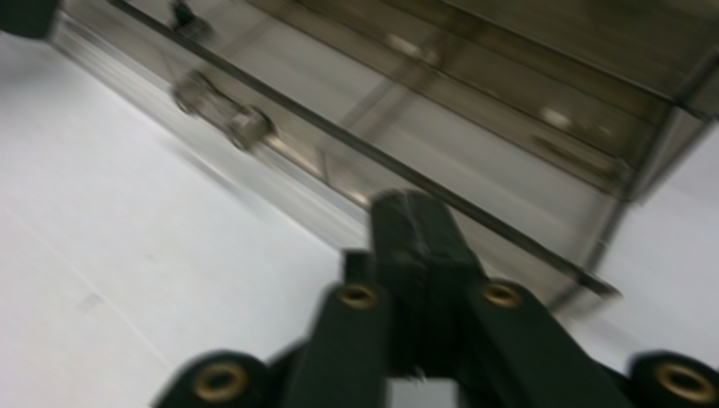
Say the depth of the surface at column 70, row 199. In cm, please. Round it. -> 14 centimeters
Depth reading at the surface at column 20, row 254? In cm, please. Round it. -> 13 centimeters
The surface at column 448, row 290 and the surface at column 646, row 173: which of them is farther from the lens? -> the surface at column 646, row 173
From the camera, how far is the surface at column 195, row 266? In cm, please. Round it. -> 12 centimeters
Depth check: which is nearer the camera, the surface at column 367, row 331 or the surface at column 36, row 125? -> the surface at column 367, row 331
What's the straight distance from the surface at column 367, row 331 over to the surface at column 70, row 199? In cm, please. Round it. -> 12 centimeters
